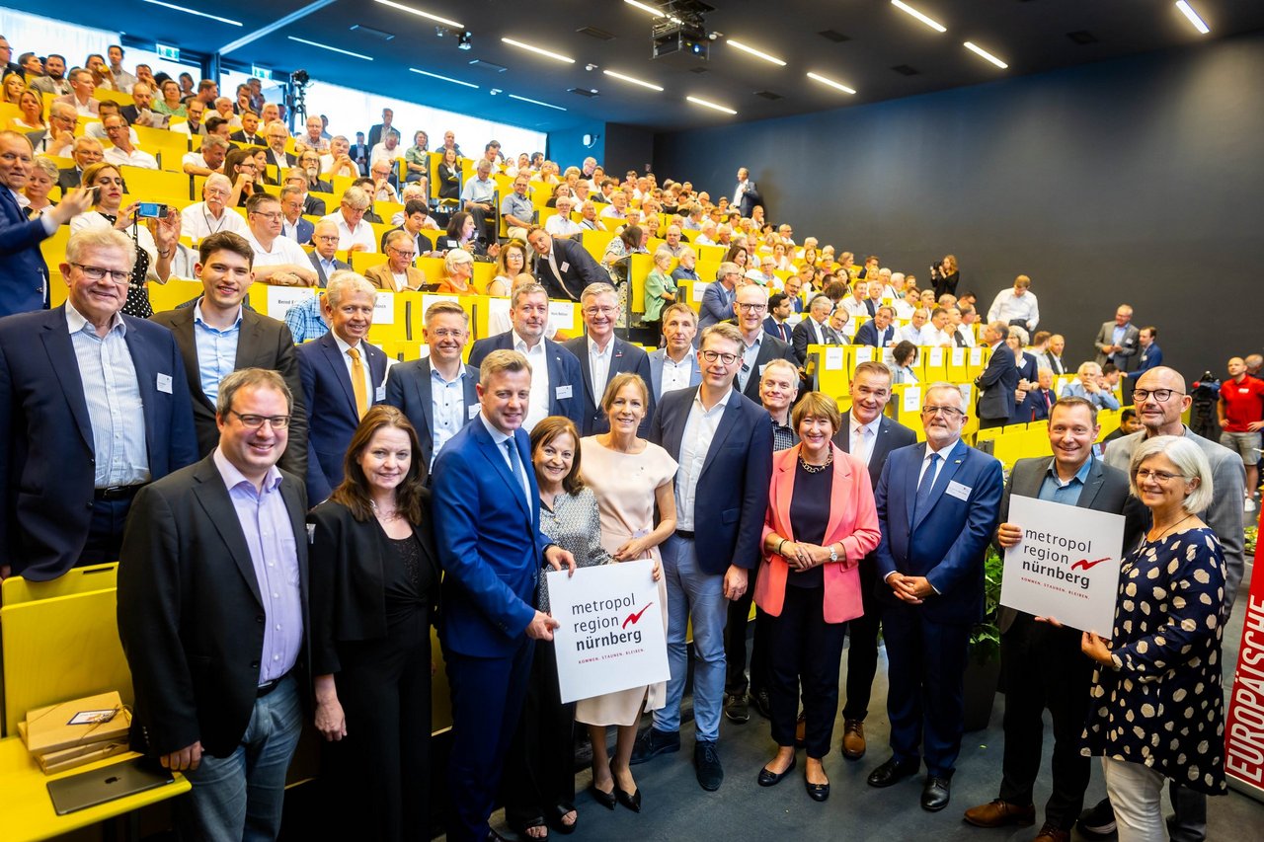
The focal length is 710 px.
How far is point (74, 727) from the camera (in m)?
1.780
